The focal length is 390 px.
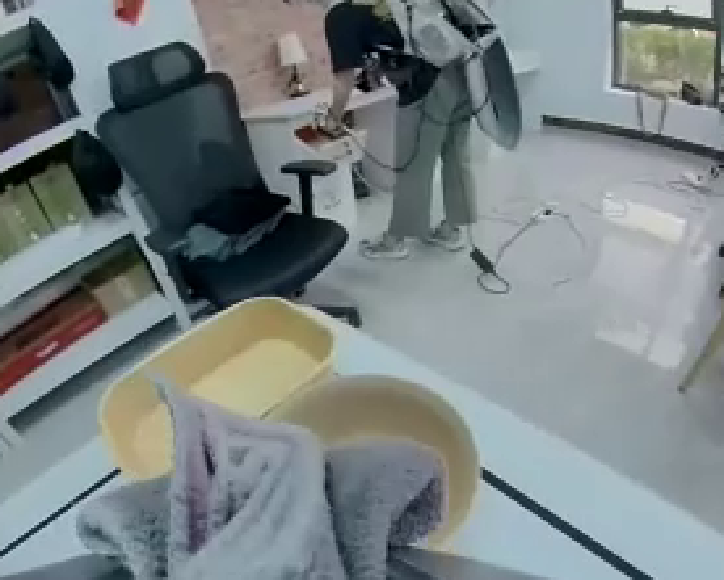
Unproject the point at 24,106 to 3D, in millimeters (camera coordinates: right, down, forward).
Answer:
(-1503, -939, 1387)

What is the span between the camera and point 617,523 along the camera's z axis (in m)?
0.190

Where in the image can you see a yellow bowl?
[444, 434]

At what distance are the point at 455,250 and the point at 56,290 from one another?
82.31 inches

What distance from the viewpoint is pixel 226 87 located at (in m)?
1.404

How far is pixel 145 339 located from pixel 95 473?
1.750 meters

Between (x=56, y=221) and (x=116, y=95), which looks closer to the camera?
(x=116, y=95)

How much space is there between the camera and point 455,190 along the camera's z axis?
199.6cm

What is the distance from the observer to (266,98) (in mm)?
2419

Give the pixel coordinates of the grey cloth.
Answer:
[274,576]

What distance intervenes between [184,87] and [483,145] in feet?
8.260

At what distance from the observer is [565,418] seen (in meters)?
1.211

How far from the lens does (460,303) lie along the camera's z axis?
5.752 feet

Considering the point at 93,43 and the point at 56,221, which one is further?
the point at 56,221

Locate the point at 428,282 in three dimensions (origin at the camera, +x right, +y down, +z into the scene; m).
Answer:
(0.312, -0.039, 1.900)

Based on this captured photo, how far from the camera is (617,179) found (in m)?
2.739

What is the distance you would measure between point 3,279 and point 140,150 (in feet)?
2.508

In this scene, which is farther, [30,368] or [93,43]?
[30,368]

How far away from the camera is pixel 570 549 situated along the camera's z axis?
18.3cm
